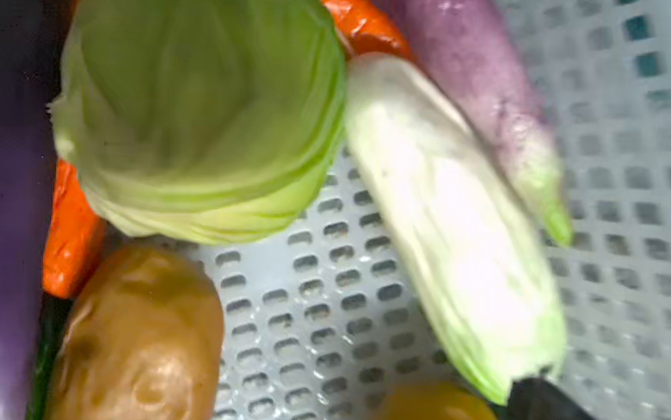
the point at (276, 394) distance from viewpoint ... 10.4 inches
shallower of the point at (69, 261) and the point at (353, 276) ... the point at (69, 261)
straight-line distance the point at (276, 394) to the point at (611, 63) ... 6.9 inches
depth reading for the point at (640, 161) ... 7.6 inches
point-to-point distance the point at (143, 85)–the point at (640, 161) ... 5.9 inches
